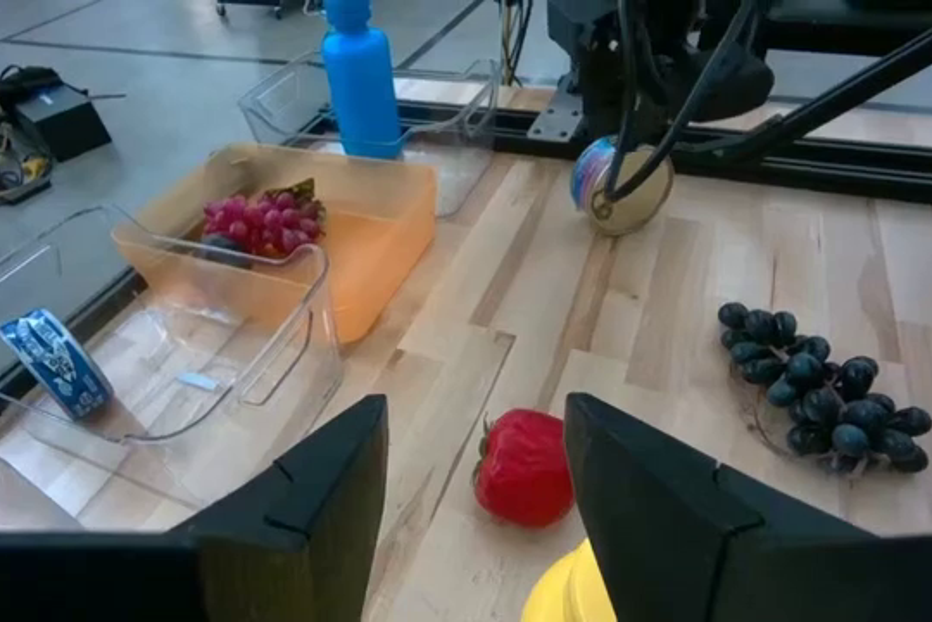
Relative to where the gripper currently aims, the red fruit at (522, 474) lies 1.6 in right and 5.1 in down.
The left-right offset of the tuna can with respect to the end effector is 6.4 in right.
The remaining forward travel before the fingers are even with the tuna can is 16.4 in.
Counting only the direction the gripper points, the red fruit at (522, 474) is ahead of the jaw tips by 6.4 in.
